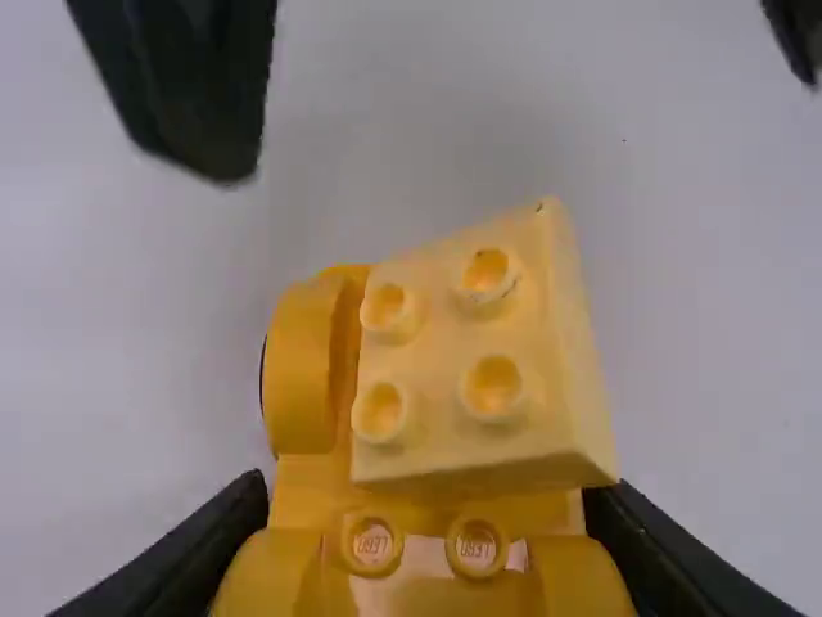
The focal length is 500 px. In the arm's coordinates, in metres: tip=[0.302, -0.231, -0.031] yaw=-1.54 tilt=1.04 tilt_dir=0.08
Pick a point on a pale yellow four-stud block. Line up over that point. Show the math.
Pale yellow four-stud block: at (469, 339)
Spot straight below the gripper: (424, 495)
Gap right in the picture: about 0.009 m
Gap up in the picture: about 0.013 m
Picture right, in the arm's axes = (cos(yaw), sin(yaw)) = (cos(-1.54), sin(-1.54)) = (0.031, -1.000)
Picture up, in the arm's axes = (-sin(yaw), cos(yaw)) = (1.000, 0.031)
Move = gap right * picture right + gap up * picture up = 0.009 * (0.031, -1.000) + 0.013 * (1.000, 0.031) = (0.013, -0.009) m
Goal = tip + move = (0.302, -0.231) + (0.013, -0.009) = (0.315, -0.240) m
Length of the move = sqrt(0.013^2 + (-0.009)^2) = 0.016 m
Lined up already (within 0.02 m)? 0.016 < 0.02, so yes
